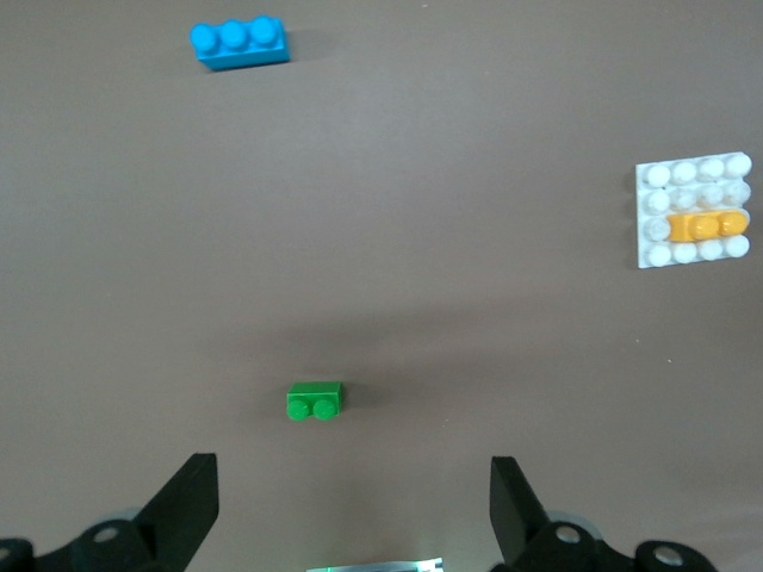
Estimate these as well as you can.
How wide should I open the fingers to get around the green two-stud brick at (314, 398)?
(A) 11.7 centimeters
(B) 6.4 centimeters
B
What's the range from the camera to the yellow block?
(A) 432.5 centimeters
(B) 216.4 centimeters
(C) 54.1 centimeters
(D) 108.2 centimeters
C
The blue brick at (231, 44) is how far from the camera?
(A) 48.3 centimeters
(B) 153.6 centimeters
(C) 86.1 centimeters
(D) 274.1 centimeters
A
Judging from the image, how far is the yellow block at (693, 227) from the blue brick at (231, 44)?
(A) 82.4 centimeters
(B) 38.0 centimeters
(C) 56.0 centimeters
C
